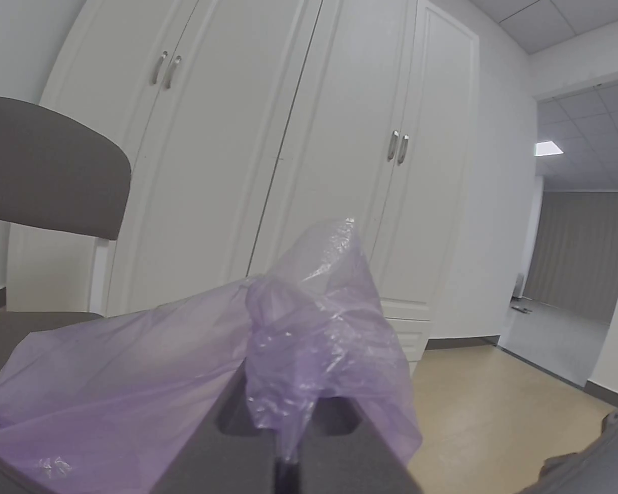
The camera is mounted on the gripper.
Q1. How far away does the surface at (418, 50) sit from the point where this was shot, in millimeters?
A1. 805

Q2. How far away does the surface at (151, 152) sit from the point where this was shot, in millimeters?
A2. 618

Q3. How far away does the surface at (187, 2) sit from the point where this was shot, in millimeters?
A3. 536

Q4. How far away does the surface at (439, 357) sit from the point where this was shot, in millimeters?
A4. 1744

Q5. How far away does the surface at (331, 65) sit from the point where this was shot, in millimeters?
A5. 721

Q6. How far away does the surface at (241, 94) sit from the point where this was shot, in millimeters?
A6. 660

